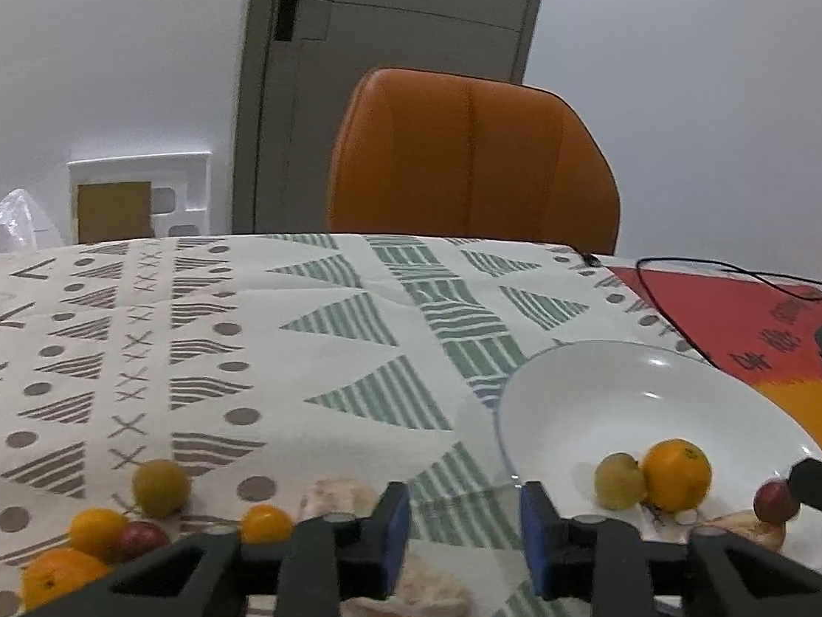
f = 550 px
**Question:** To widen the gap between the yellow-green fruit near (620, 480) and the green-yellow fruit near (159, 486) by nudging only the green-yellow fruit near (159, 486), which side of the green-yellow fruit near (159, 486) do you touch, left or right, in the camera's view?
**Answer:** Right

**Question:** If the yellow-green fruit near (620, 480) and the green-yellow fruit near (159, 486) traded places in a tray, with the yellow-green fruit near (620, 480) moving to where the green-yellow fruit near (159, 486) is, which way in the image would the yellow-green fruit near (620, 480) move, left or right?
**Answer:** Left

